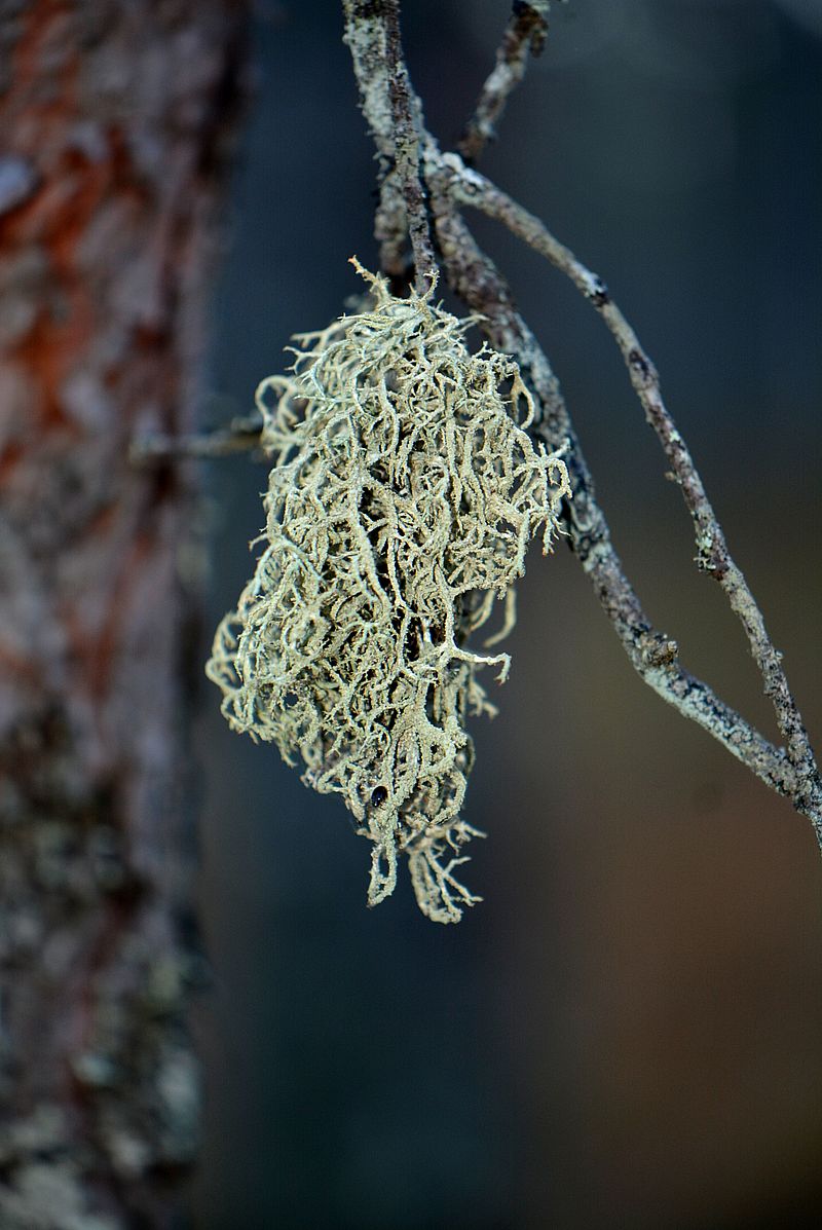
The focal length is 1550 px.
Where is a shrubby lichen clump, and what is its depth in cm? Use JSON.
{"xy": [389, 572], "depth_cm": 17.2}
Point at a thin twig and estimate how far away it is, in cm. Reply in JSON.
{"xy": [592, 522], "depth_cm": 17.5}
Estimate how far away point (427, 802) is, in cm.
18.0
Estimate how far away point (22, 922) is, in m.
0.22
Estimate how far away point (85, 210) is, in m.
0.22
